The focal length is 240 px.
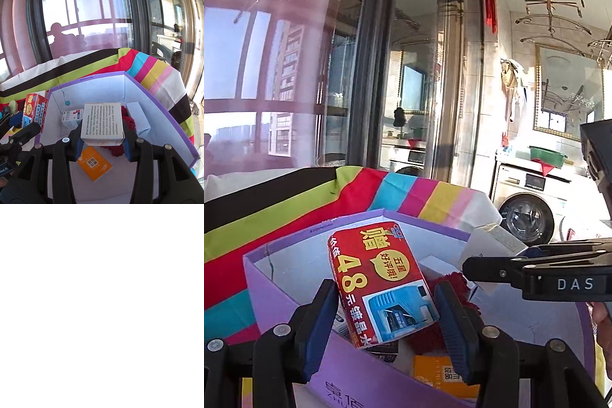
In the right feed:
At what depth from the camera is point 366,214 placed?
1.149ft

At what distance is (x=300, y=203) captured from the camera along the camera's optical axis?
1.317 feet

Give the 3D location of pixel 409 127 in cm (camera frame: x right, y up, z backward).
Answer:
(2.5, 81.3, -245.5)

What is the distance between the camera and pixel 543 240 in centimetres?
152.8

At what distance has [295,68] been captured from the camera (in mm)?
465

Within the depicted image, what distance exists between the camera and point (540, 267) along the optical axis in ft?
0.379

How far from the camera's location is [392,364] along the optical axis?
21.3cm

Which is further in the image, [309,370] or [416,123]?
[416,123]

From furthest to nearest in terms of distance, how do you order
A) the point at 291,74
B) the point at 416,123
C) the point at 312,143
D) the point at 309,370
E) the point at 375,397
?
1. the point at 416,123
2. the point at 312,143
3. the point at 291,74
4. the point at 375,397
5. the point at 309,370

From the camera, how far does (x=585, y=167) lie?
1701 millimetres

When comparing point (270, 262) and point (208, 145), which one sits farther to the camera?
point (208, 145)

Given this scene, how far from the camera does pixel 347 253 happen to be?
0.110 m

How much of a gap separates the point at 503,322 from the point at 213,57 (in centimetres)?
67.2

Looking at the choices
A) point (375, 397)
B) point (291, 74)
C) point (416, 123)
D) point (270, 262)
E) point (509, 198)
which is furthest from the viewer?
point (416, 123)

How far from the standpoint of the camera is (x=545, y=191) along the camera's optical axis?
152.0 centimetres

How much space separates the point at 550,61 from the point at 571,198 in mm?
1510

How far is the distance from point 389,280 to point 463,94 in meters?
1.649

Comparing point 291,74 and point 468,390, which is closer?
point 468,390

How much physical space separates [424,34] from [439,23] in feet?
1.692

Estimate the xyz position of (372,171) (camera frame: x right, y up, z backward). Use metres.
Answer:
(-0.072, 0.066, -0.481)

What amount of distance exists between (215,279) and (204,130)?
0.284m

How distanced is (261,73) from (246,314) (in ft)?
1.564

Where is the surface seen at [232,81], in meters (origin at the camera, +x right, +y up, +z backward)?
(-0.342, 0.259, -0.332)
